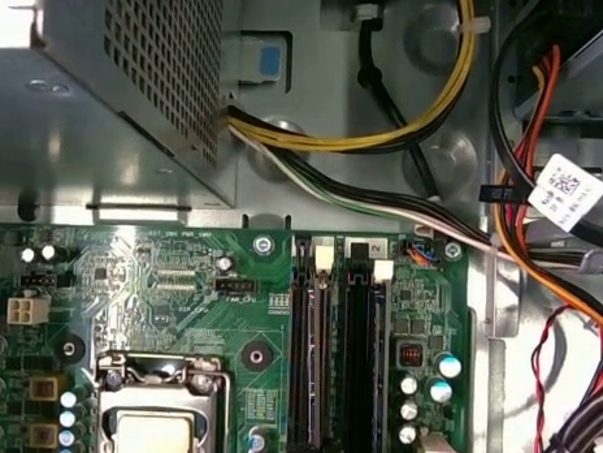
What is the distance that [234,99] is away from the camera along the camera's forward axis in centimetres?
20.7

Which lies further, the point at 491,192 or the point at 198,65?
the point at 491,192

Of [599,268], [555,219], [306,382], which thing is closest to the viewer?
[555,219]

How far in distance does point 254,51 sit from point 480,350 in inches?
6.02

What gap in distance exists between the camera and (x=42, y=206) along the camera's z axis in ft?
0.694

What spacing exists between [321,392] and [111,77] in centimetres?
14.1

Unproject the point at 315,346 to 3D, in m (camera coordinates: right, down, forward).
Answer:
(0.005, 0.045, 0.192)

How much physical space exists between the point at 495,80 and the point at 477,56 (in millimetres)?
78

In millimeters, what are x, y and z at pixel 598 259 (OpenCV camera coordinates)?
(95, 11, 166)

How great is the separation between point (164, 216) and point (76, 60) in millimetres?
138

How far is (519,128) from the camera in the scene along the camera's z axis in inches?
8.18

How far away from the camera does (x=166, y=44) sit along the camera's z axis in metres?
0.118

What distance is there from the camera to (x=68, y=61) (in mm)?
70

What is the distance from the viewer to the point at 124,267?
7.96 inches

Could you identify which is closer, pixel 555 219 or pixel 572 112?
pixel 555 219

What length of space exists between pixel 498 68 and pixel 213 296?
0.125 meters

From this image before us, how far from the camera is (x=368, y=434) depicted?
184 mm

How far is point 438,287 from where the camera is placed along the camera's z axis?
0.650 ft

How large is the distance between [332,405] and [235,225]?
0.261ft

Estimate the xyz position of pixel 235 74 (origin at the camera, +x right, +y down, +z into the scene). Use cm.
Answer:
(-2.6, -6.0, 20.7)

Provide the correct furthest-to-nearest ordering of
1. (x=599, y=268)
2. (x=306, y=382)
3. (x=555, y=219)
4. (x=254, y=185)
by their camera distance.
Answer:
(x=254, y=185)
(x=306, y=382)
(x=599, y=268)
(x=555, y=219)

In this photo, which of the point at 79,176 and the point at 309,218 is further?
the point at 309,218

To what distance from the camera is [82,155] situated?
121mm
